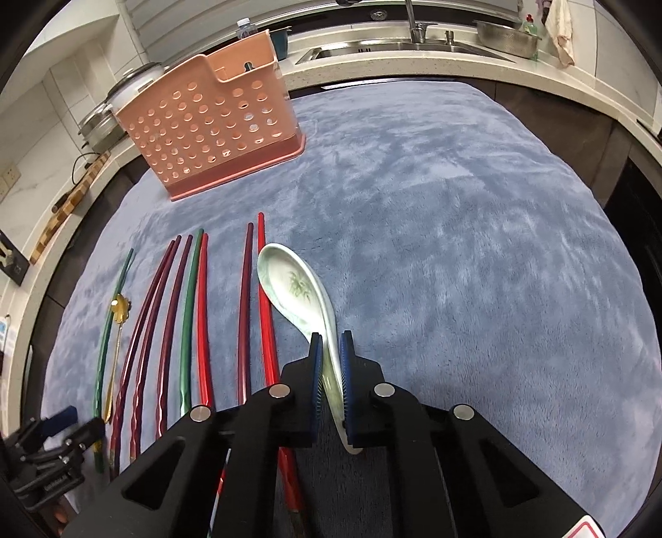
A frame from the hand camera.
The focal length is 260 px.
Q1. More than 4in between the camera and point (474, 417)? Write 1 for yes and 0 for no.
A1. 0

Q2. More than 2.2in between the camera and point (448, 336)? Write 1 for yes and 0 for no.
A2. 1

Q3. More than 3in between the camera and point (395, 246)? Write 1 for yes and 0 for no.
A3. 1

